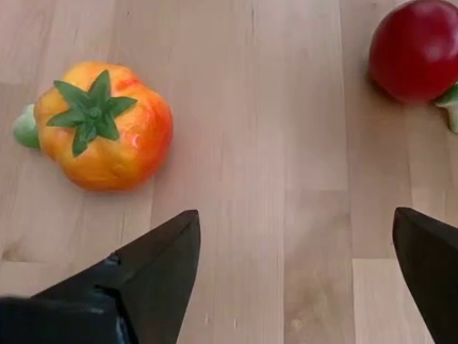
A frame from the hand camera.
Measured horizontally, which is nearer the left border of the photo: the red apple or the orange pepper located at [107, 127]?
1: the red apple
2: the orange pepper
2
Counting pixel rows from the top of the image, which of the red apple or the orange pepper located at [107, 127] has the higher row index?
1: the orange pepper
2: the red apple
1
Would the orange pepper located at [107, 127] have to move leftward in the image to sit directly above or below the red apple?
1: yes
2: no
2
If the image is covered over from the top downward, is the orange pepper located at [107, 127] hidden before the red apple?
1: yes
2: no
2
